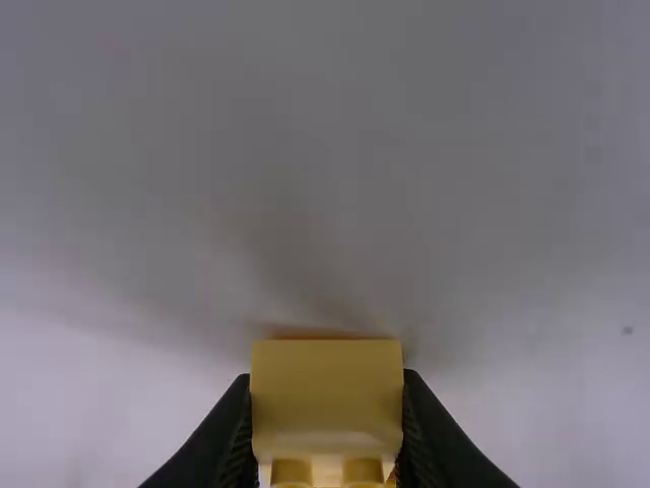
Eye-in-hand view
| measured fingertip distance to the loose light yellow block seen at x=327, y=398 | 1.4 centimetres |
